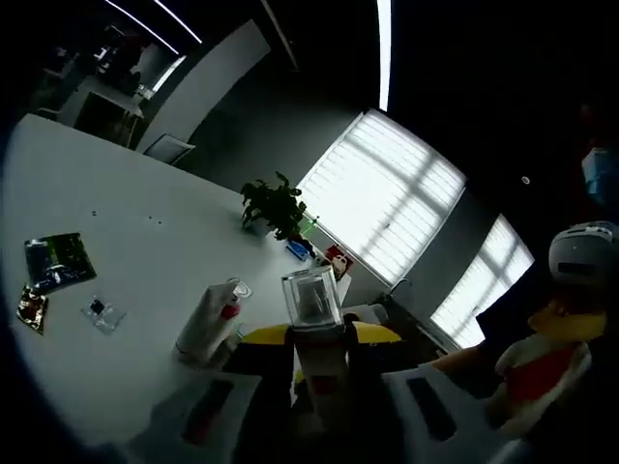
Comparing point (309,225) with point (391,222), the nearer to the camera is point (309,225).
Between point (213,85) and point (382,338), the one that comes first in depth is point (382,338).
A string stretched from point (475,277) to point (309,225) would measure 230 cm.
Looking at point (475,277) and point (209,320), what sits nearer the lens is point (209,320).
